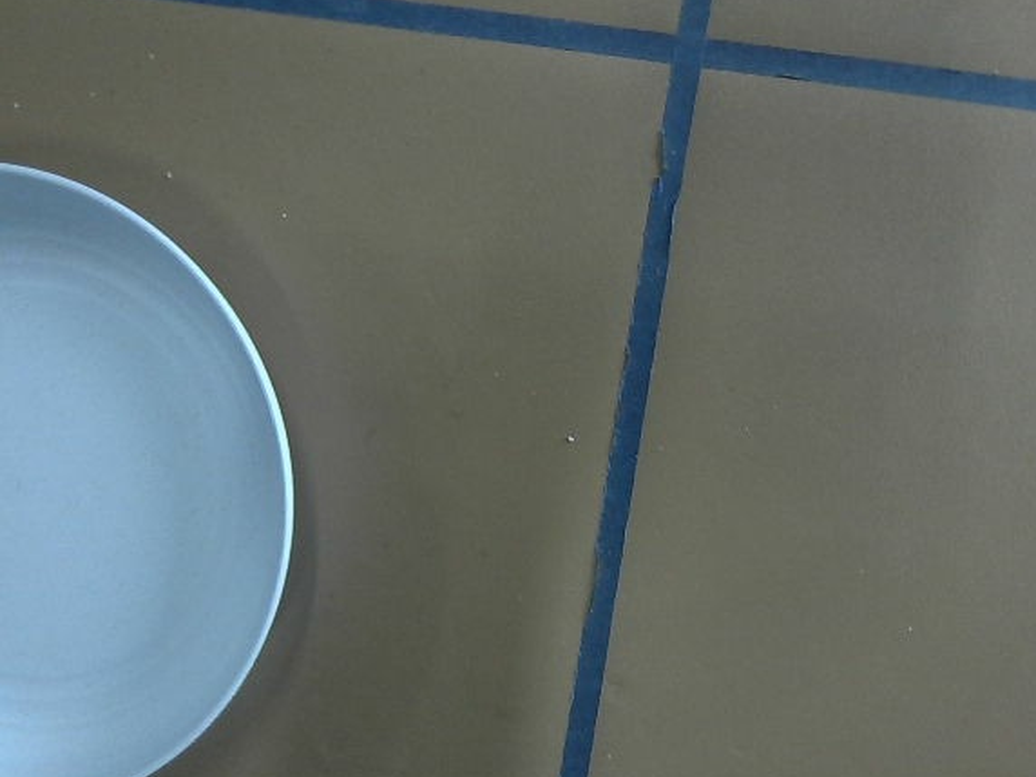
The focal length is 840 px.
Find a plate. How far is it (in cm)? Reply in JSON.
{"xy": [147, 484], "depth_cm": 30.5}
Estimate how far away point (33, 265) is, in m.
0.300
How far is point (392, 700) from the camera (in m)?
0.311
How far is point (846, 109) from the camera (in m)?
0.289
